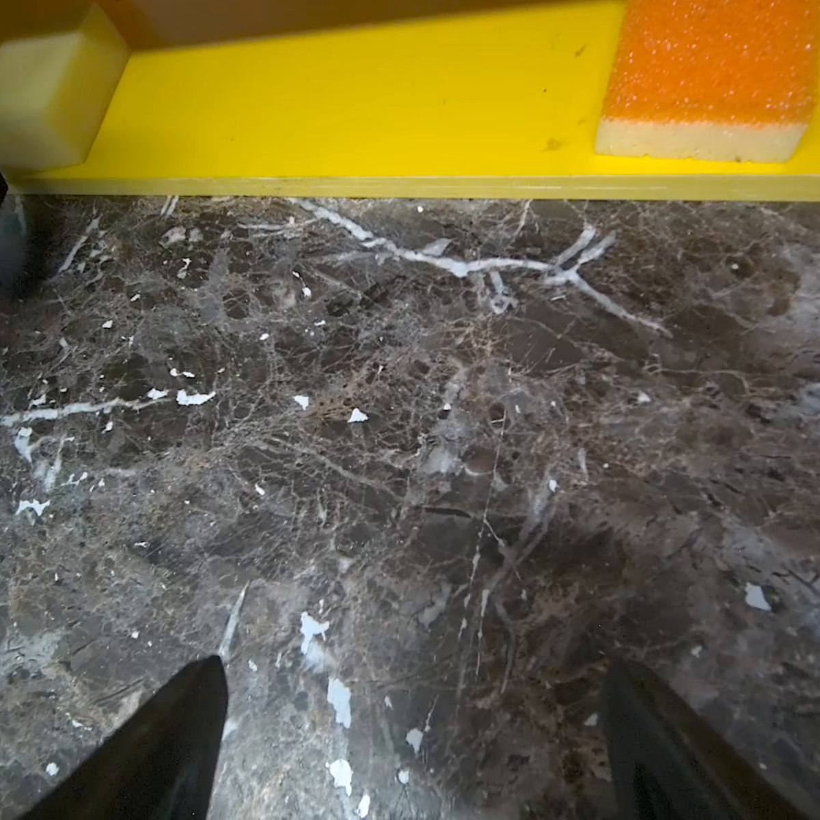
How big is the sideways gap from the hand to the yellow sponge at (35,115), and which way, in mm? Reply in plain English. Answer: The off-center distance of the yellow sponge at (35,115) from the gripper centerline is 218 mm to the left.
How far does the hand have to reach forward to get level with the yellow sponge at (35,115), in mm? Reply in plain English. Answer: Moving straight along its axis, the tool tip reaches the level of the yellow sponge at (35,115) after 261 mm.
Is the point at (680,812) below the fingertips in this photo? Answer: Yes.
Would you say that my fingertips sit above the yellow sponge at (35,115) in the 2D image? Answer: No.
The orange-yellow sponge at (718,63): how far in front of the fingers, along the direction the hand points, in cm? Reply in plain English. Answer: To be level with the orange-yellow sponge at (718,63), the gripper must still advance 14.5 cm.
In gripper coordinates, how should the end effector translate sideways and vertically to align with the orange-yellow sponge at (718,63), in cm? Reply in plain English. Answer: In the tool frame, pointing the fingers straight at the orange-yellow sponge at (718,63) calls for a shift of 11.7 cm to the right and 12.3 cm up.
